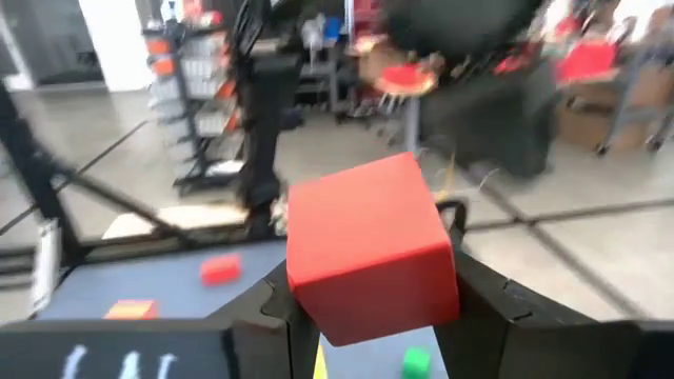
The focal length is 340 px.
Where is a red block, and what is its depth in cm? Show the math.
Position in the image: (221, 268)
Endpoints: (200, 274), (239, 266)
Apparent span = sqrt((239 - 200)^2 + (274 - 266)^2) = 40 px
True span ≈ 6.6 cm
Distance from the camera = focal length * true span / apparent span = 340 * 6.6 / 40 = 56.1 cm
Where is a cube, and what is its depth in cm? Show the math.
Position in the image: (130, 310)
Endpoints: (110, 310), (157, 310)
Apparent span = 157 - 110 = 47 px
True span ≈ 6.7 cm
Distance from the camera = focal length * true span / apparent span = 340 * 6.7 / 47 = 48.5 cm
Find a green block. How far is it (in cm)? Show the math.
Position in the image: (417, 358)
Endpoints: (403, 363), (430, 363)
Apparent span = 430 - 403 = 27 px
True span ≈ 3.2 cm
Distance from the camera = focal length * true span / apparent span = 340 * 3.2 / 27 = 40.3 cm
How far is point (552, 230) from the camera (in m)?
2.116
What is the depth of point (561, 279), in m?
1.729
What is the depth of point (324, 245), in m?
0.062
